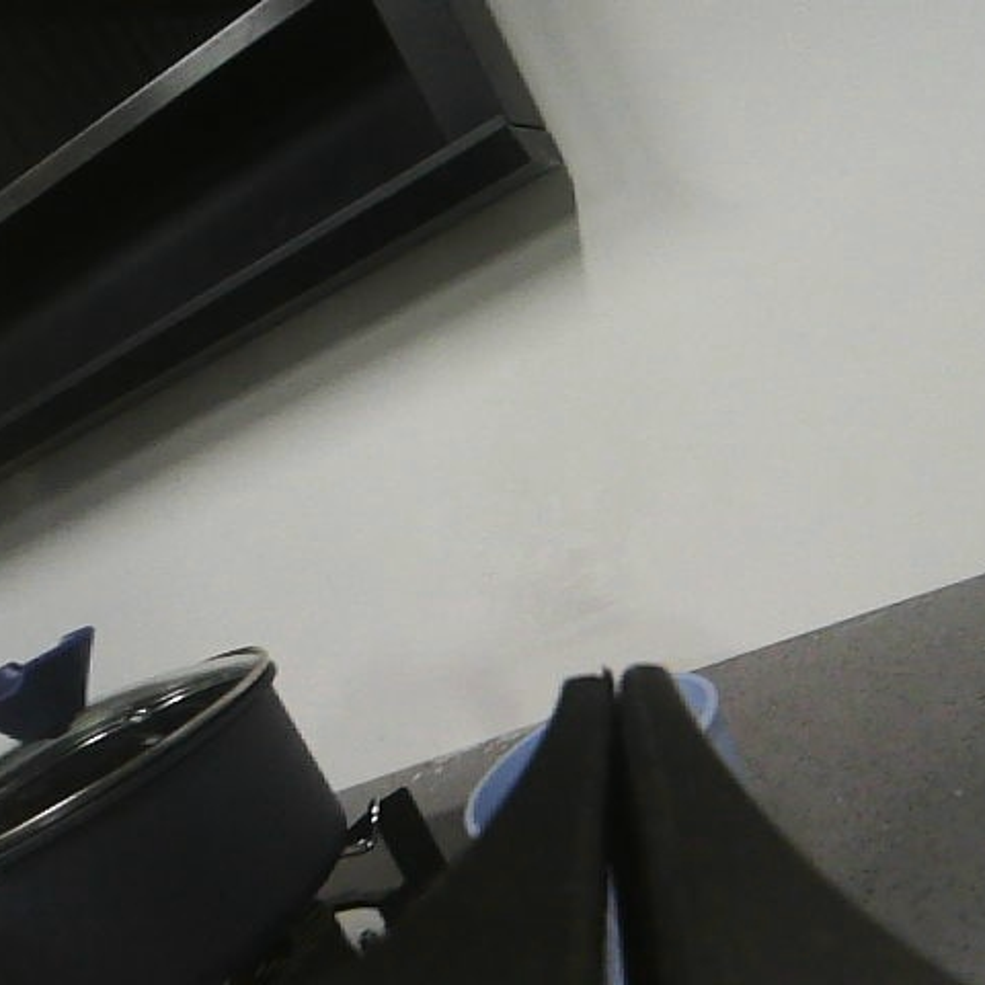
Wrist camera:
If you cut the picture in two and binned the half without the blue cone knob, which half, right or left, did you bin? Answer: right
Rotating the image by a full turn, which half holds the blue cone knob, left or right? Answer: left
